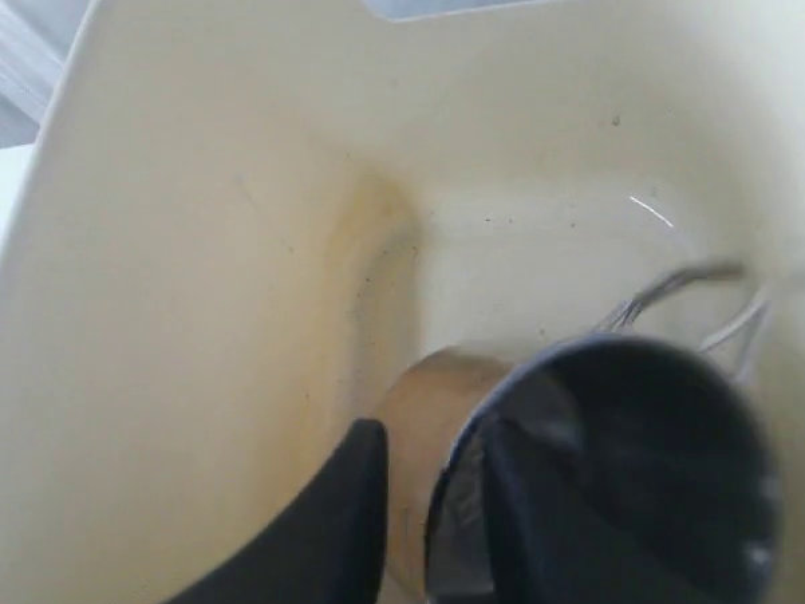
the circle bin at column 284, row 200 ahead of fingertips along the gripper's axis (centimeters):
12.3
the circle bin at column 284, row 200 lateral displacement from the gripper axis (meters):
left 0.051
